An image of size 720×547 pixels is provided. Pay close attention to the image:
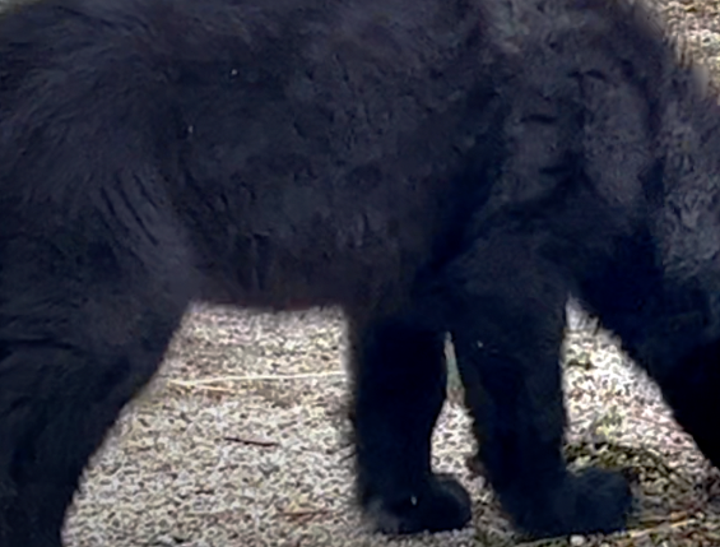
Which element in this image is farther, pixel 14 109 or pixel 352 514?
pixel 352 514

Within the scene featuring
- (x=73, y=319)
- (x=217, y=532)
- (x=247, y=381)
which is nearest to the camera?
(x=73, y=319)

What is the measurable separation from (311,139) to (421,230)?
24 centimetres

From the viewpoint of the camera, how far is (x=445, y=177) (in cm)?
318

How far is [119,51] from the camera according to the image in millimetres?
3016

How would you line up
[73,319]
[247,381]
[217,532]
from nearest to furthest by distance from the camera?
[73,319], [217,532], [247,381]

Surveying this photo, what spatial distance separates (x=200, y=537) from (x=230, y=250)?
61cm

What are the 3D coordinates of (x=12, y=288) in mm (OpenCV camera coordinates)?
(-489, 21, 2921)

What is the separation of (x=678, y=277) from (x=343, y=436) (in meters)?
0.73

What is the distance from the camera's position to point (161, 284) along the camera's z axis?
2989 mm

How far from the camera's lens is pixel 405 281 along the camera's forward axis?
323 centimetres

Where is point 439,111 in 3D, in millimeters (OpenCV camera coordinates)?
(121, -247, 3175)

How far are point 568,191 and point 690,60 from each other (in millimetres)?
421

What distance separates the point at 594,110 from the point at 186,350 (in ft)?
4.43

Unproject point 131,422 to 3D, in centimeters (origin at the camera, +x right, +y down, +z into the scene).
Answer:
(-43, 28, 393)

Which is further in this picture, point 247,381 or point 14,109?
point 247,381

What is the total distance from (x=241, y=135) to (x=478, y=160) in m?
0.40

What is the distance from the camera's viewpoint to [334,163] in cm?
308

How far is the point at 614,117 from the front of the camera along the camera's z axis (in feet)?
10.9

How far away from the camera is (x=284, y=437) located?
3.92m

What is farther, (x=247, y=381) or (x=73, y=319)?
(x=247, y=381)

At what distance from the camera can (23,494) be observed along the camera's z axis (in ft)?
9.63

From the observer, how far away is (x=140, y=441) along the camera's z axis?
3857mm
